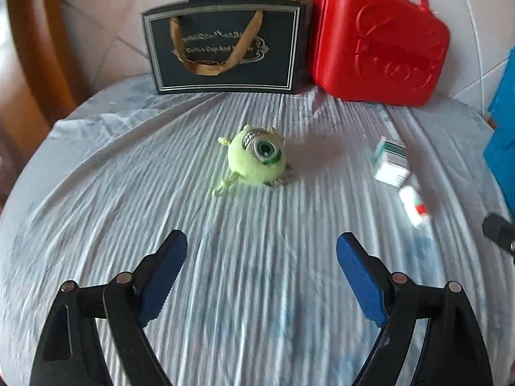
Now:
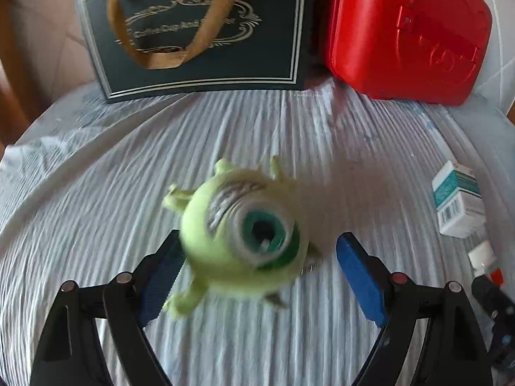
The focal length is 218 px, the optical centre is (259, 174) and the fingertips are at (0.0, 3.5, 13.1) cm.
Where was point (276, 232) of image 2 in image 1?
[271, 150]
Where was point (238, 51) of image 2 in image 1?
[254, 68]
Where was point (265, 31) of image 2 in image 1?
[272, 55]
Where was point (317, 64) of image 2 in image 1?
[307, 77]
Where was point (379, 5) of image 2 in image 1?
[343, 40]
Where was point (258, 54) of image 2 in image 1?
[267, 70]
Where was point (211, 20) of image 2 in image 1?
[239, 48]
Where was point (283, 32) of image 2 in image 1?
[283, 56]
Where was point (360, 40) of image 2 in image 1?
[332, 62]
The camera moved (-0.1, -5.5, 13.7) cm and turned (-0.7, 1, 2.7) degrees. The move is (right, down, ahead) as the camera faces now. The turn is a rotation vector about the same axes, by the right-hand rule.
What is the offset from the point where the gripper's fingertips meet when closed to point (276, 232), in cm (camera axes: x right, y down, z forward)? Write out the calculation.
In image 1: (271, 150)
Lens distortion: small
Without the rotation = (271, 150) rotated by (0.7, -1, -2.7) degrees = (266, 147)
Shift in y = 147 − 232 = -85 px
Pixels from centre = 147 − 174 = -27 px
Depth = (focal length × move down − pixels from centre × move ahead) ÷ shift = (218 × (-5.5) − (-27) × 13.7) ÷ (-85) = (-1199 − (-369.9)) ÷ (-85) = -829.1 ÷ (-85) = 9.8 cm
Right of the camera = (x − centre x) × depth ÷ focal length = (276 − 259) × 9.8 ÷ 218 = 0.8 cm
Down from the camera = (y − centre y) × depth ÷ focal length = (232 − 174) × 9.8 ÷ 218 = 2.6 cm
From the fingertips = (right, down, depth) − fingertips = (0.8, 2.6, 9.8) − (0.0, 3.5, 13.1) = (0.8, -0.9, -3.3) cm
If I closed now, would that point be between the fingertips? maybe
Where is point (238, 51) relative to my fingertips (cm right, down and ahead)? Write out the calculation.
In image 1: (254, 68)
Lens distortion: noticeable, but triangulation still works here
Without the rotation = (254, 68) rotated by (0.7, -1, -2.7) degrees = (245, 65)
Shift in y = 65 − 51 = 14 px
Pixels from centre = 65 − 174 = -109 px
Depth = (focal length × move down − pixels from centre × move ahead) ÷ shift = (218 × (-5.5) − (-109) × 13.7) ÷ 14 = (-1199 − (-1493.3)) ÷ 14 = 294.3 ÷ 14 = 21.0 cm
Right of the camera ≈ -2.3 cm
Down from the camera ≈ -13.4 cm
From the fingertips = (right, down, depth) − fingertips = (-2.3, -13.4, 21.0) − (0.0, 3.5, 13.1) = (-2.3, -16.9, 7.9) cm
If I closed now, would that point be between the fingertips? no
